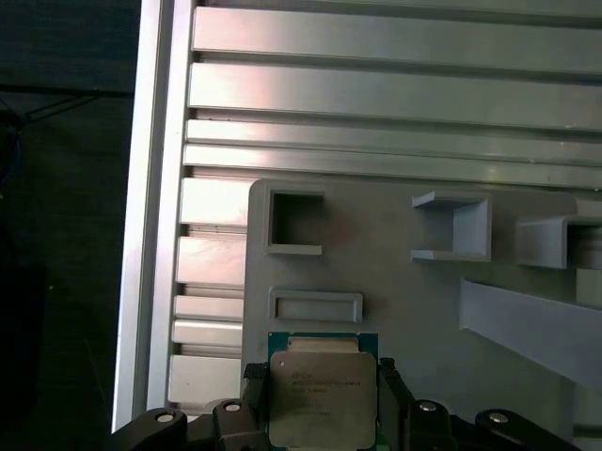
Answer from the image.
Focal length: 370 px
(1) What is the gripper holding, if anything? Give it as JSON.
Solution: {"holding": "cpu"}
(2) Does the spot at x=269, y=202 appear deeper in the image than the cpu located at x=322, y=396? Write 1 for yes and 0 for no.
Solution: 1
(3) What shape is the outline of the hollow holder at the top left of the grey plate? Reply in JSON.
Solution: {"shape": "square"}
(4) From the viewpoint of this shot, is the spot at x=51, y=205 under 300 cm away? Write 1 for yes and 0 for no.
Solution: 1
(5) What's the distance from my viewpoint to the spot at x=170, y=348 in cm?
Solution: 25.1
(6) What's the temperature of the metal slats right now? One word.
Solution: Unknown
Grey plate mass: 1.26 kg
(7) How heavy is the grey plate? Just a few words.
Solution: 1.26 kg
